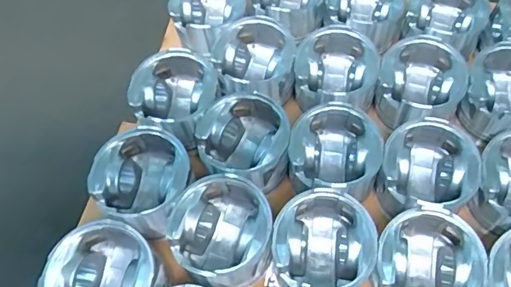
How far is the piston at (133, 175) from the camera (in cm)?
53.9
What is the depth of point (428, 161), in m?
0.511
